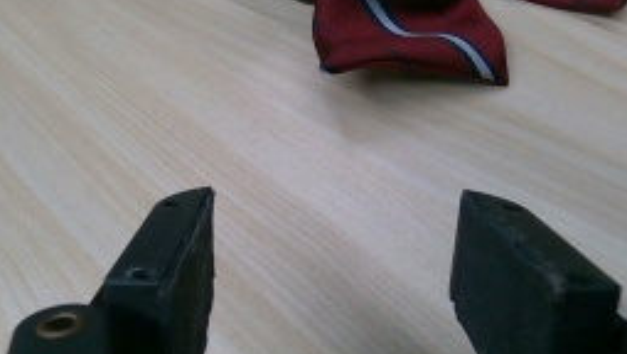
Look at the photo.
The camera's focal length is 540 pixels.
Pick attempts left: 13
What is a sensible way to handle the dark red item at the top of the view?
Pinch it gently by a raised fold or edge, since it is soft and can crease or snag.

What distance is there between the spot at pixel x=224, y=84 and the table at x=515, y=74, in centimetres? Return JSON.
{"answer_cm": 10.1}

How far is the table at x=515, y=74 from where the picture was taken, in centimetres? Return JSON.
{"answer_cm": 17.7}

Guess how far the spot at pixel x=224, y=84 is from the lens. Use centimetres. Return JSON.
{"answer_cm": 20.0}

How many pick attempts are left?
13 pick attempts

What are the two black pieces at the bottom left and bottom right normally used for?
They are normally used to close on objects and hold them.

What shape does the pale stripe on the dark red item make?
A wavy curve

